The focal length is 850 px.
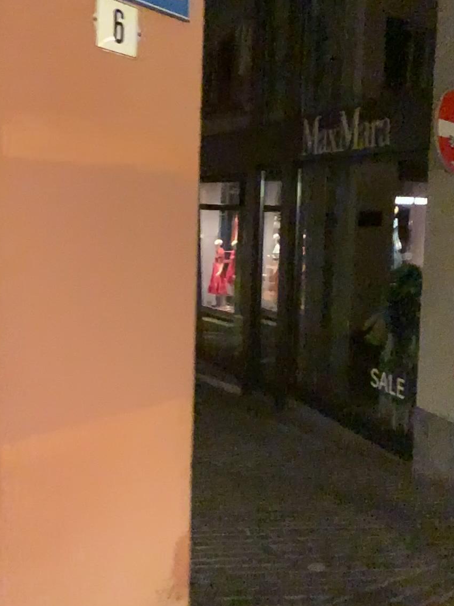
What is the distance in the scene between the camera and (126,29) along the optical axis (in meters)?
2.56

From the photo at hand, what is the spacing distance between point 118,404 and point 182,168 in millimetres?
835

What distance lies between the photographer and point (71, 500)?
8.33 ft

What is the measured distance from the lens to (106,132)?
2.54 meters

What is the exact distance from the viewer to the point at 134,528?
2881mm

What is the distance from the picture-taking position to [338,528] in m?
4.85

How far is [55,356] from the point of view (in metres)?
2.44

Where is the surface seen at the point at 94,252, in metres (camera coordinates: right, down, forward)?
(-0.40, -0.15, 2.55)

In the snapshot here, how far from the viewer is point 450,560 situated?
14.6 feet

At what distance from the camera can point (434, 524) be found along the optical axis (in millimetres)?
4980

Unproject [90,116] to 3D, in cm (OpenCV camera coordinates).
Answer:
(-40, -54, 246)

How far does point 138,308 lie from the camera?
9.12 feet

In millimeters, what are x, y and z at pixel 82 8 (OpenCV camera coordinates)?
(-406, -826, 2359)
